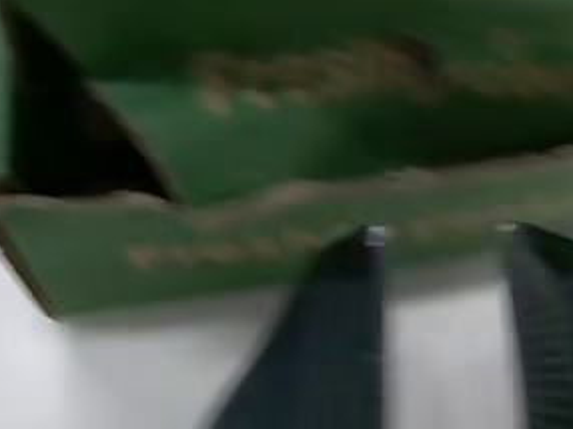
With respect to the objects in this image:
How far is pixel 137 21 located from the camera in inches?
3.76

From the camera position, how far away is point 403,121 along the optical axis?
0.113 m

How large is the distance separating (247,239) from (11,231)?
3.2 centimetres

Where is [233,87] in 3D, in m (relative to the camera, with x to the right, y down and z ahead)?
(-0.007, -0.017, 0.104)

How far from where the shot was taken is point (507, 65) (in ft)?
0.357

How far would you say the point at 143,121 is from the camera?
10.1 cm

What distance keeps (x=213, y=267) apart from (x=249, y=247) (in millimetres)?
10

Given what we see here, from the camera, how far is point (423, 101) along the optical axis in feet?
0.366

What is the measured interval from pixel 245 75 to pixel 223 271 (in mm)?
37

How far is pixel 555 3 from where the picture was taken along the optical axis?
0.100 meters

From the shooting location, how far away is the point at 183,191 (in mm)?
106

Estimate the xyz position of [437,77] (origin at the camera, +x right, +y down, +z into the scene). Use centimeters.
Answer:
(2.1, -2.0, 10.9)

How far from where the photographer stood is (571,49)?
0.108 metres

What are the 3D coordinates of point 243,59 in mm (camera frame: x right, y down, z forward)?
(-6, -20, 102)

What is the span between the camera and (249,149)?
107 mm

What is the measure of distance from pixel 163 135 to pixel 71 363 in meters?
0.059
